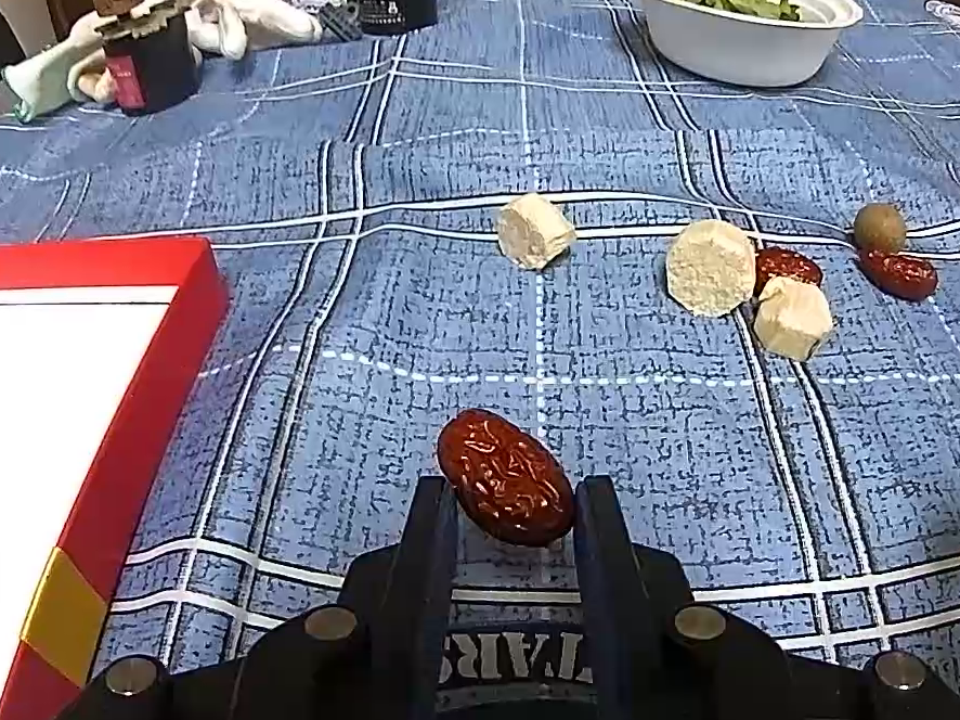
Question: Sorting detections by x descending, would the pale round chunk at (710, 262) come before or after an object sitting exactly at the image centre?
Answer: before

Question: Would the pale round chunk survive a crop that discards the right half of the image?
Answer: no

